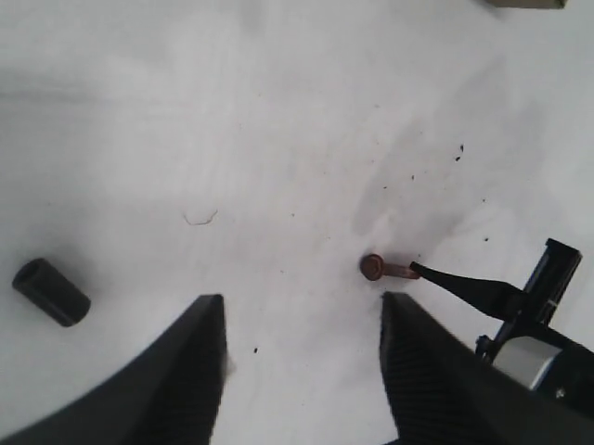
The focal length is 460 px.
| d(the sleeve at [51, 292], the bolt at [380, 267]) | 23.0 cm. |
| length estimate for the sleeve | 3.9 cm. |
| sensor-to-sleeve distance | 22.6 cm. |
